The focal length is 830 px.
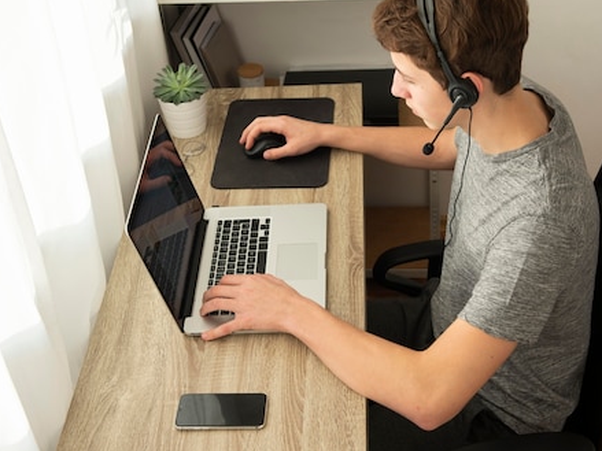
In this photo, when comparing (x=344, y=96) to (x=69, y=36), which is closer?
(x=69, y=36)

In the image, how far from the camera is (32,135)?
1276 millimetres

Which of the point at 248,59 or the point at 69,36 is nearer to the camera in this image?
the point at 69,36

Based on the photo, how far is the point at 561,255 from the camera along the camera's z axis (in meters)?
1.25

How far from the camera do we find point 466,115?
1358mm

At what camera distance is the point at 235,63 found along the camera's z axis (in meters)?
2.40

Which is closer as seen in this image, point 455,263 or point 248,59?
point 455,263

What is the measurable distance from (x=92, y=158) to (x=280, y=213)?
0.39 meters

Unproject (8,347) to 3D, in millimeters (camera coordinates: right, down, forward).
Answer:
(-417, 174, 1204)

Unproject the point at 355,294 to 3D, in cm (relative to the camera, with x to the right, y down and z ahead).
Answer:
(10, 12, 150)

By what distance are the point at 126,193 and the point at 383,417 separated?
2.38 ft

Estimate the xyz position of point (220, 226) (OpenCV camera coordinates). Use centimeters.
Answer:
(-16, 0, 166)

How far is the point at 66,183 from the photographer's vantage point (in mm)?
1385

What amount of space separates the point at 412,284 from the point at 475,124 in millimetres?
559

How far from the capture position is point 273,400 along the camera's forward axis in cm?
133

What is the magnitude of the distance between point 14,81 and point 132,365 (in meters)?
0.51

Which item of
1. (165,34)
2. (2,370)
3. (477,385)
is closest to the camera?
(2,370)

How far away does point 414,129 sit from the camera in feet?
6.06

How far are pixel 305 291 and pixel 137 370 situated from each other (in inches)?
12.7

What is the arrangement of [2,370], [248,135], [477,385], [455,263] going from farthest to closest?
[248,135] > [455,263] > [477,385] > [2,370]

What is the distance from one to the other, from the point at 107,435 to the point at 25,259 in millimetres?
325

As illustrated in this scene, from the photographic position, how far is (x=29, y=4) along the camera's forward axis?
4.08 ft

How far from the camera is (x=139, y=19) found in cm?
188
